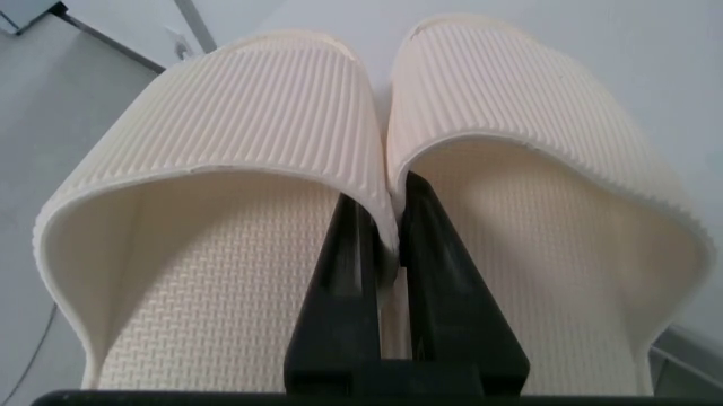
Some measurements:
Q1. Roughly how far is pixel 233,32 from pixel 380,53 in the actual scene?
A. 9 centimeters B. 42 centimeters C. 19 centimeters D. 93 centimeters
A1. C

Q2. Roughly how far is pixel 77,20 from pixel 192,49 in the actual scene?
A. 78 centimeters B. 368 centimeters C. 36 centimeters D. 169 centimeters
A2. C

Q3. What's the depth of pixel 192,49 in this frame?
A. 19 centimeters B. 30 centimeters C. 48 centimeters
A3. C

